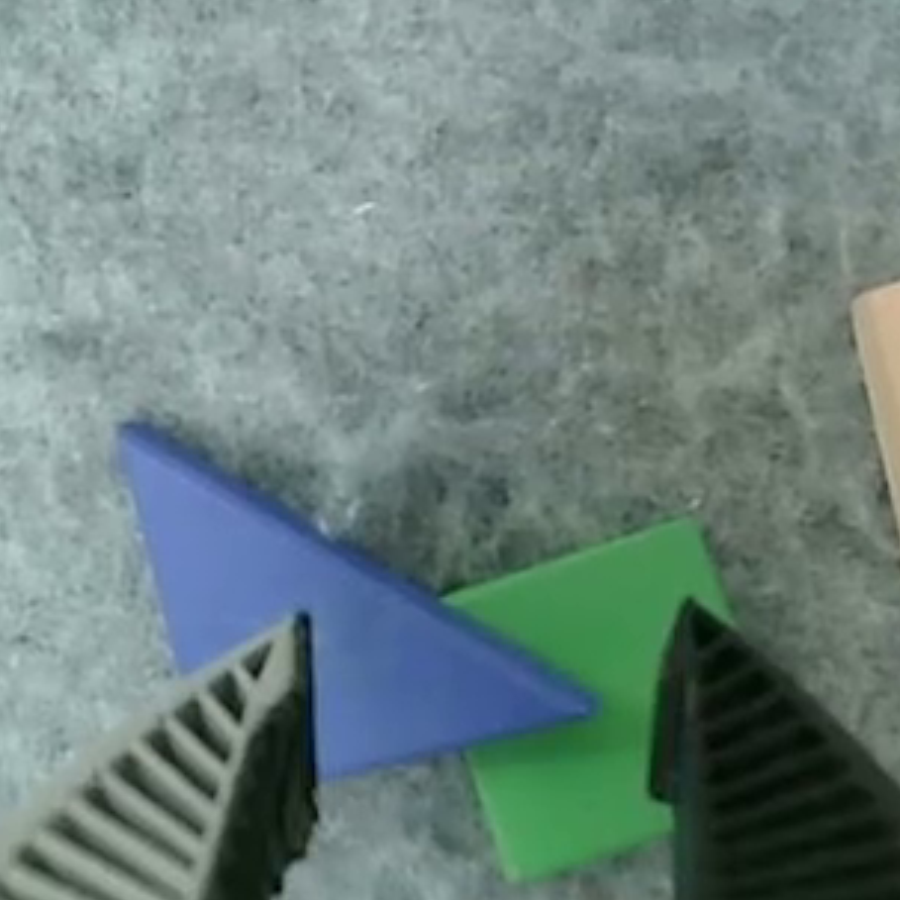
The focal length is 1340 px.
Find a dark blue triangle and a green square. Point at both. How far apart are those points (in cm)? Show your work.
Dark blue triangle: pixel (417, 684), depth ≈ 15.3 cm
Green square: pixel (562, 791), depth ≈ 16.0 cm
Difference in the image plane ≈ 2.2 cm
Depth difference = 16.0 - 15.3 = 0.7 cm
Straight-line distance = √(difference in the image plane² + depth difference²) = √(2.2² + 0.7²) = 2.3 cm
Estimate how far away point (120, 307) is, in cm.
17.6
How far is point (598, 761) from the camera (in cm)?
16.0
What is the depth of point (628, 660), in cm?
16.1
